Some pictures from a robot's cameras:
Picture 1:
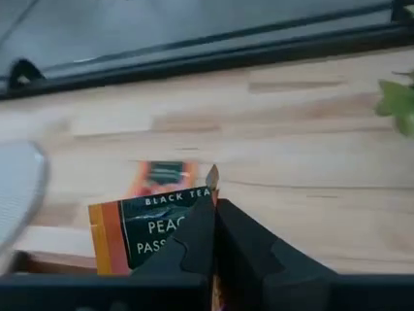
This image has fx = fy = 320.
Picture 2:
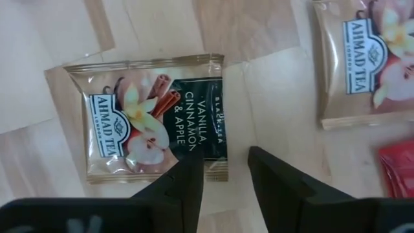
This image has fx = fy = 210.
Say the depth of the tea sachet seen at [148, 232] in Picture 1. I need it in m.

0.108

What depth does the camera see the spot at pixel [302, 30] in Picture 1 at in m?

1.828

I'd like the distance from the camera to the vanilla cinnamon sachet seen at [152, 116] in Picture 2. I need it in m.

0.088

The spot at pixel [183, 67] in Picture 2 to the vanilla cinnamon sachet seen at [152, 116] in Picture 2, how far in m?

0.024

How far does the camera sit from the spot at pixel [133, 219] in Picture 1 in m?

0.109

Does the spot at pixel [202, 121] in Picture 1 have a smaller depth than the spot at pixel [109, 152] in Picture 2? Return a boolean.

false

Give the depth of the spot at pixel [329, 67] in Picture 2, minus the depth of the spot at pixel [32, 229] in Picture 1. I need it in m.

-0.255

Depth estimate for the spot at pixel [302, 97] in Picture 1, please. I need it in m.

0.347

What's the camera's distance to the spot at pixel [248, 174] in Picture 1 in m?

0.307

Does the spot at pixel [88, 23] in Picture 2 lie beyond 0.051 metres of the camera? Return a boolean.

true

